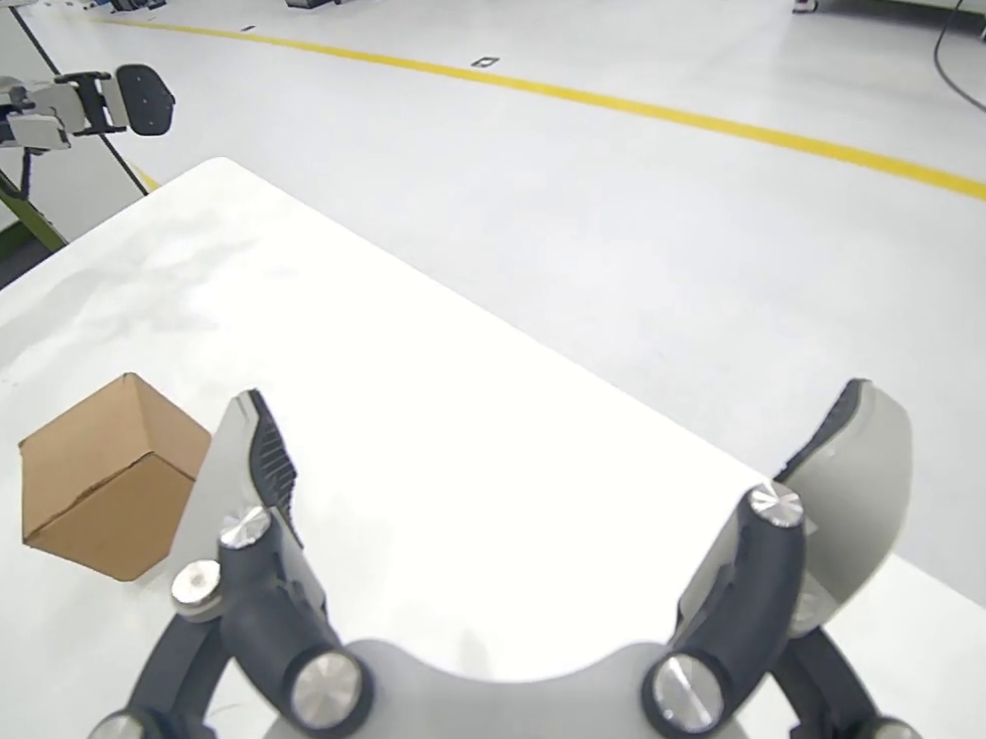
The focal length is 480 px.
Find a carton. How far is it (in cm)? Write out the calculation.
Pixel: (107, 479)
Opposite edges: (69, 560), (140, 379)
Size in pixels = sqrt((140 - 69)^2 + (560 - 379)^2) = 194 px
Real size: about 11.3 cm
Distance from the camera = focal length * real size / size in pixels = 480 * 11.3 / 194 = 28.0 cm
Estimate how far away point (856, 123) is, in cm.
157.9
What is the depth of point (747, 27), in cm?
219.2
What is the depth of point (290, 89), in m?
2.443
